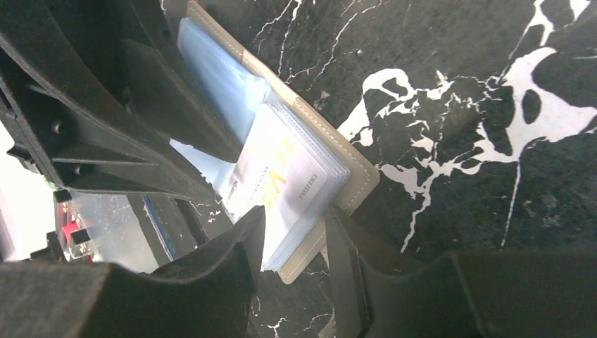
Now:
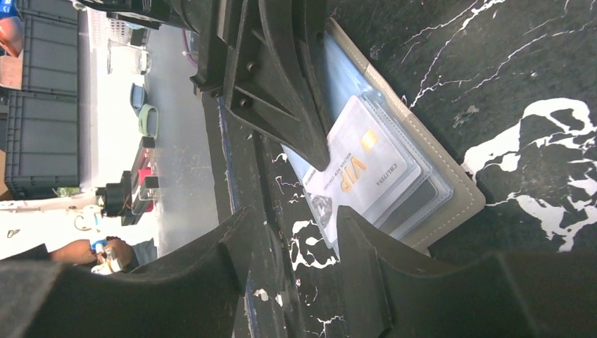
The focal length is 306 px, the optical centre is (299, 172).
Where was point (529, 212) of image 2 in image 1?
[393, 179]
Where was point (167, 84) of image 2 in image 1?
hidden
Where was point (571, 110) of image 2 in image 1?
[395, 79]
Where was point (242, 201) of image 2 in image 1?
[170, 232]
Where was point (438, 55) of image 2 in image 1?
[283, 48]
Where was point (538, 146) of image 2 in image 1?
[382, 116]
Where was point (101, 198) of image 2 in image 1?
hidden
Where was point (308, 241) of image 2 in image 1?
hidden
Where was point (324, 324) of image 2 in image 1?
[274, 329]
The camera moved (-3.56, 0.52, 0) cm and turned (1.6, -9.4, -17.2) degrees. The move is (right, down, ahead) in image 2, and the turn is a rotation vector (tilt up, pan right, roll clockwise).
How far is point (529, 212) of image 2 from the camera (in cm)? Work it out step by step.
Match in image 1: (393, 179)
Lens distortion: small
With the camera's turn undone = (393, 179) rotated by (-1.6, 9.4, 17.2) degrees = (443, 225)
Parallax in x = 443 - 529 = -86 px
Pixels from centre = 443 - 299 = 144 px
Depth = (focal length * move right - pixels from centre * move ahead) / parallax = (306 * (-3.56) - 144 * 0) / (-86) = (-1089.36 - 0) / (-86) = -1089.36 / (-86) = 12.7 cm
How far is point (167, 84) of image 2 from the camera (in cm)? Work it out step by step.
Match in image 1: hidden, so can't triangulate
Estimated depth: about 65.3 cm
